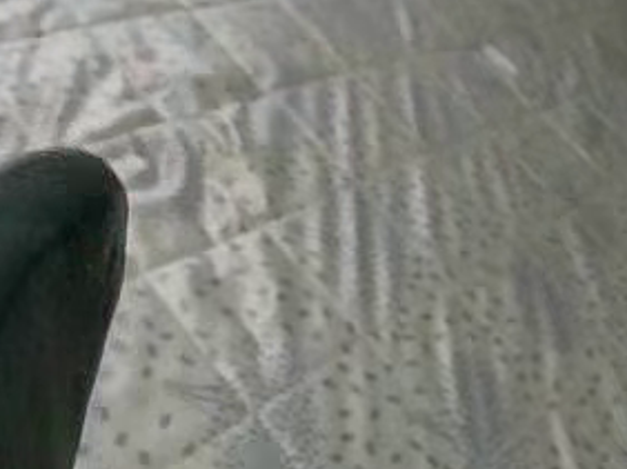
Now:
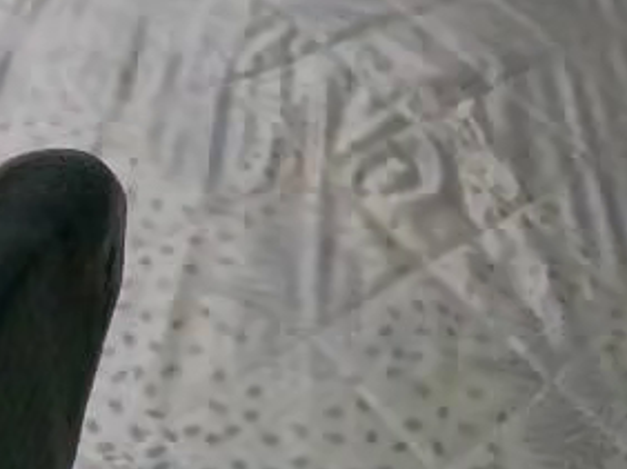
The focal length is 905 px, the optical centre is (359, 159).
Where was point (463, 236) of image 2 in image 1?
[192, 247]
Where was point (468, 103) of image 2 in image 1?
[231, 107]
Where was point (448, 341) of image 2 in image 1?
[146, 359]
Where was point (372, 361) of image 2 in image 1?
hidden
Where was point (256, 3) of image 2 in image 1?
out of view
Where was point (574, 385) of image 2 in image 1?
[281, 420]
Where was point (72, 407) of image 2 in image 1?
on the gripper
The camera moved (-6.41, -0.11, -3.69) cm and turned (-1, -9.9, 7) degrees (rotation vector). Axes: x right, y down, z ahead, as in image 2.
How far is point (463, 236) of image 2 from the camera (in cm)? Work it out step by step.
In image 1: (192, 247)
Lens distortion: small
With the camera's turn undone = (192, 247) rotated by (1, 9.9, -7) degrees = (361, 240)
Shift in x = 361 - 463 = -102 px
Pixels from centre = 361 - 359 = 2 px
Depth = (focal length * move right - pixels from centre * move ahead) / shift = (905 * (-6.41) - 2 * (-3.69)) / (-102) = (-5801.05 - (-7.38)) / (-102) = -5793.67 / (-102) = 56.8 cm
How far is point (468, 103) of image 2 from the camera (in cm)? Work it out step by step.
In image 1: (231, 107)
Lens distortion: small
With the camera's turn undone = (231, 107) rotated by (1, 9.9, -7) degrees = (382, 98)
Shift in x = 382 - 468 = -86 px
Pixels from centre = 382 - 359 = 23 px
Depth = (focal length * move right - pixels from centre * move ahead) / shift = (905 * (-6.41) - 23 * (-3.69)) / (-86) = (-5801.05 - (-84.87)) / (-86) = -5716.18 / (-86) = 66.5 cm
